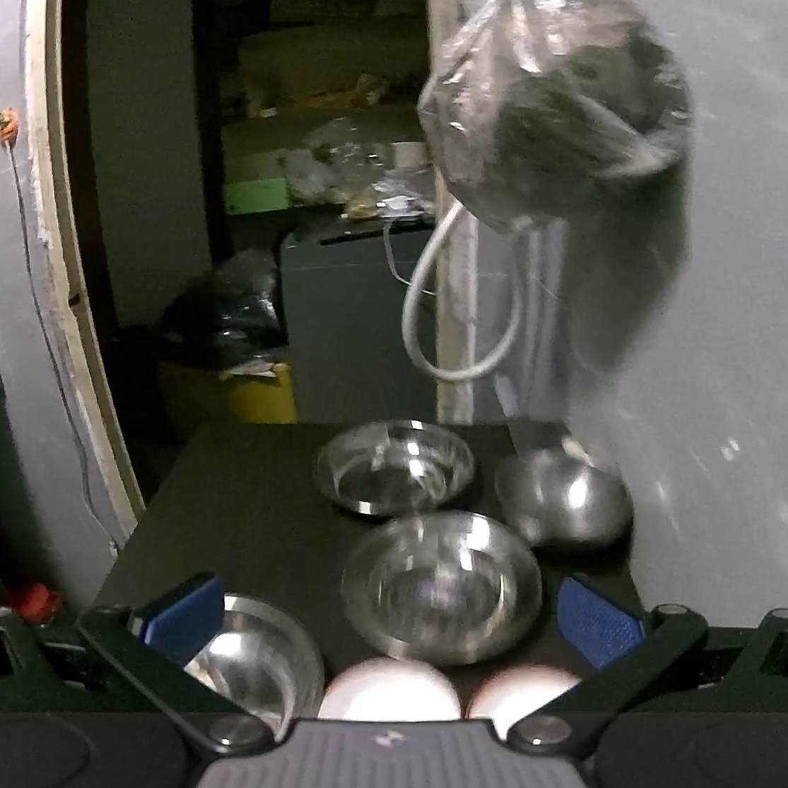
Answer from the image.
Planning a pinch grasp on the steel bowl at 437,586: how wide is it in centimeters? 15.9 centimeters.
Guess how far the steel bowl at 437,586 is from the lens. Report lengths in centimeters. 43.0 centimeters.
